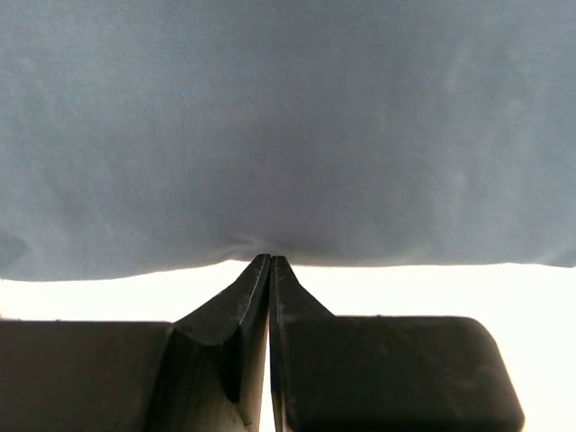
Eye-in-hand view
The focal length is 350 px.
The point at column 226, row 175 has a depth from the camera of 15.1 cm.
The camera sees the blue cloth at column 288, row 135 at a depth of 14.5 cm.
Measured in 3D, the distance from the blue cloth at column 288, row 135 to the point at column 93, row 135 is 8.2 cm.
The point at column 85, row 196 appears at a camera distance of 15.4 cm.
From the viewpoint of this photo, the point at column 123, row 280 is 18.4 cm away.
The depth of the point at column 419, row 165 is 14.8 cm.
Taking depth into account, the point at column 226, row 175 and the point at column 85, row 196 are 6.4 cm apart.
